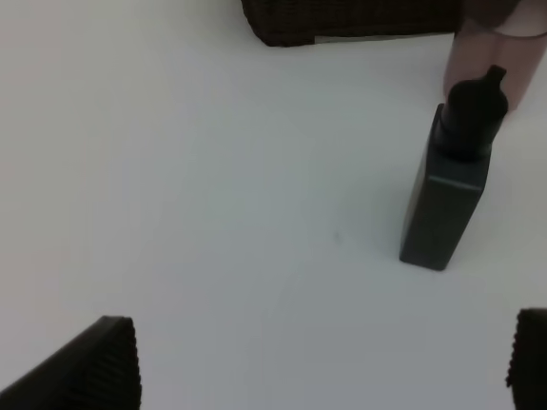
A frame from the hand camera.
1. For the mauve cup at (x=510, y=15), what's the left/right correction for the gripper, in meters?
right 0.152
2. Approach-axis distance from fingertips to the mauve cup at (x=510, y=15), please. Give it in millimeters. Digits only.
359
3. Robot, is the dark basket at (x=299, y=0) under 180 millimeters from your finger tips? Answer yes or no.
No.
